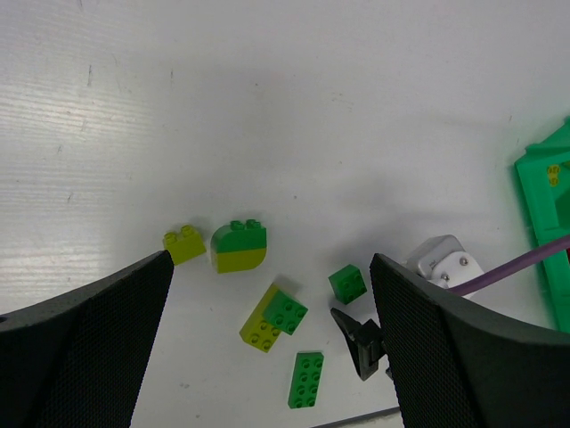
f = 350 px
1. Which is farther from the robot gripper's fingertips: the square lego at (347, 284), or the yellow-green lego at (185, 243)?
the square lego
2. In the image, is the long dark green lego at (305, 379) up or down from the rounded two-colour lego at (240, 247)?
down
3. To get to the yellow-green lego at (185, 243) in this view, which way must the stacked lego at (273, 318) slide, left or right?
left
